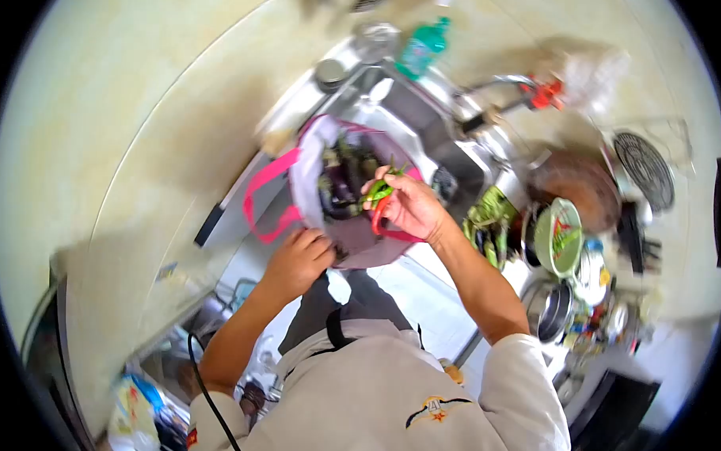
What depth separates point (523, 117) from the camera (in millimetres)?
562

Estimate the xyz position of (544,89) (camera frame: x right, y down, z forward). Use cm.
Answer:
(43.5, -31.3, 38.1)

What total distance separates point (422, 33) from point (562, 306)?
119.0 centimetres

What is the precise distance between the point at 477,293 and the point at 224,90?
0.550 meters

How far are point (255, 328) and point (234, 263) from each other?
1.092 metres

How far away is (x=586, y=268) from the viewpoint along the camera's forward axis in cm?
65.9

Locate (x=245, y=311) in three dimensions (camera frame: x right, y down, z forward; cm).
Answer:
(-18.9, 14.5, 35.4)

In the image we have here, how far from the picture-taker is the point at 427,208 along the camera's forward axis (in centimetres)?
37.7

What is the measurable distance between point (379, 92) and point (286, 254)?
532 millimetres

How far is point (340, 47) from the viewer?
2.046 feet

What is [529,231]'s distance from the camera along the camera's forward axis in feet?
2.357

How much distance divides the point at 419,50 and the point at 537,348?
2.462 ft

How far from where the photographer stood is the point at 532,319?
2.280ft

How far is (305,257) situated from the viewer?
0.375m

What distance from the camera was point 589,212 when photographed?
0.544m

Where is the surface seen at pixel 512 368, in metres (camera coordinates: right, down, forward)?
(0.186, 0.181, 0.220)

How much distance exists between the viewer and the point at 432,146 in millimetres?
888
